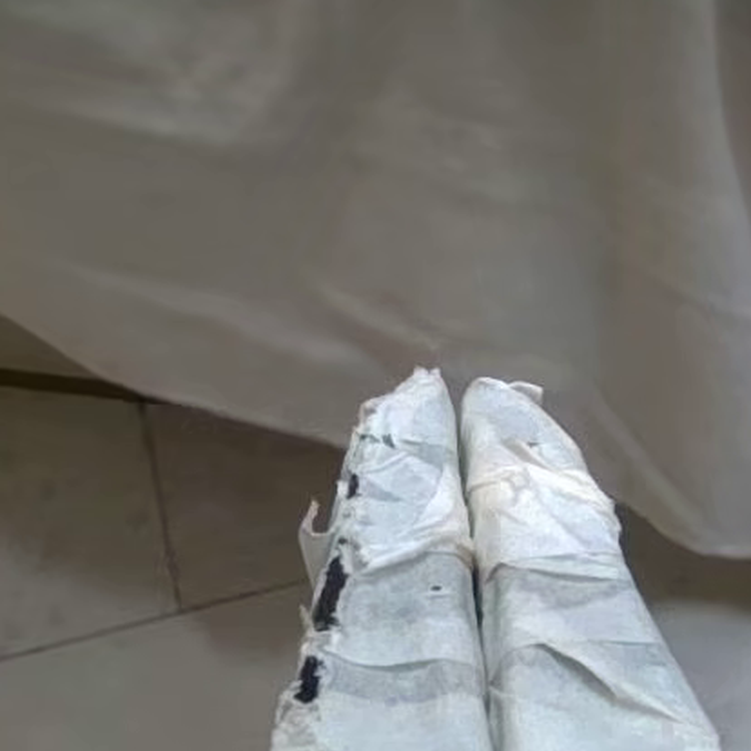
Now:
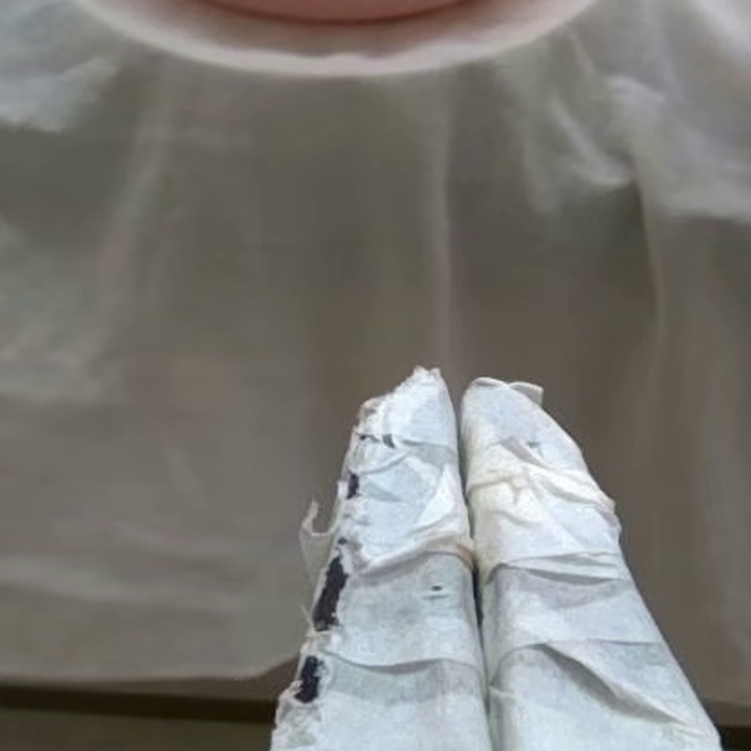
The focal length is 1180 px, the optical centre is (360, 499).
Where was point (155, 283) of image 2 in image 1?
[345, 13]
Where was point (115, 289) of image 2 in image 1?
[300, 19]
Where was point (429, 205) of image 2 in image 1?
out of view
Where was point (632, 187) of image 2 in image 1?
out of view
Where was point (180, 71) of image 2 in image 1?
out of view
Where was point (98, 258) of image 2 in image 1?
out of view
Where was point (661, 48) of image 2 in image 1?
out of view
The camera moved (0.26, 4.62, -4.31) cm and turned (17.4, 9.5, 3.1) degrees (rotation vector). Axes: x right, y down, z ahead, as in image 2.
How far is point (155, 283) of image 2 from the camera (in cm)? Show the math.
Match in image 1: (345, 13)
Lens distortion: small
With the camera's turn undone = (345, 13) rotated by (-17.4, -9.5, -3.1) degrees = (138, 399)
Disparity in y = 399 - 283 = 116 px
Pixels from centre = 399 - 499 = -100 px
Depth = (focal length · move down - pixels from centre · move ahead) / disparity = (1180 · 4.62 - (-100) · (-4.31)) / 116 = (5451.6 - 431) / 116 = 5020.6 / 116 = 43.3 cm
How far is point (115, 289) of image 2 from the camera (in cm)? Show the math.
Match in image 1: (300, 19)
Lens distortion: small
With the camera's turn undone = (300, 19) rotated by (-17.4, -9.5, -3.1) degrees = (95, 404)
Disparity in y = 404 - 289 = 115 px
Pixels from centre = 404 - 499 = -95 px
Depth = (focal length · move down - pixels from centre · move ahead) / disparity = (1180 · 4.62 - (-95) · (-4.31)) / 115 = (5451.6 - 409.45) / 115 = 5042.15 / 115 = 43.8 cm
